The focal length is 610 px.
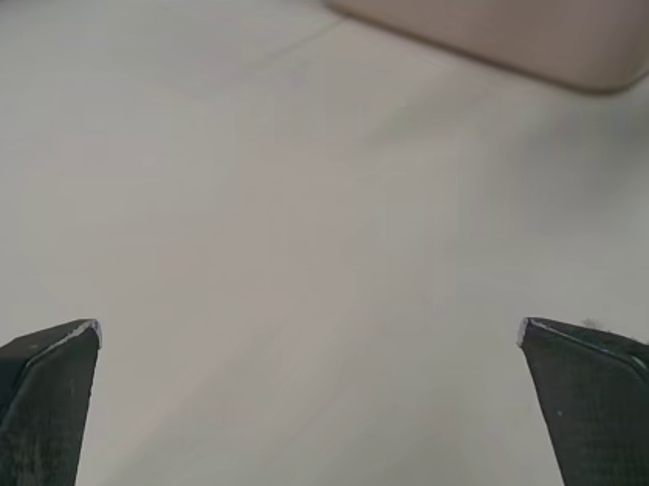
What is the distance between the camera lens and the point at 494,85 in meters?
0.362

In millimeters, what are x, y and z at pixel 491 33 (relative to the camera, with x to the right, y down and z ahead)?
(94, -119, 369)

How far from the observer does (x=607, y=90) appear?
0.359 m

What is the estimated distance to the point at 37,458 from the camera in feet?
0.221

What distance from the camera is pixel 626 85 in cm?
36.1

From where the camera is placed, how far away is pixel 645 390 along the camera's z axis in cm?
7.3

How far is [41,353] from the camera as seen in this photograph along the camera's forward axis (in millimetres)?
73

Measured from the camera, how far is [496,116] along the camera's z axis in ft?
1.090

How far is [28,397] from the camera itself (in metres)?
0.066

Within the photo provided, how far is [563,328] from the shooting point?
9.5 centimetres

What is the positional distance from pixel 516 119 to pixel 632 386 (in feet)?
0.899

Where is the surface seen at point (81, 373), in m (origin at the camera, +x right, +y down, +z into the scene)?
(-0.036, 0.019, 0.088)

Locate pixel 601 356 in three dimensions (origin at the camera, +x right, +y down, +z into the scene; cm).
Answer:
(3.5, 1.5, 8.2)
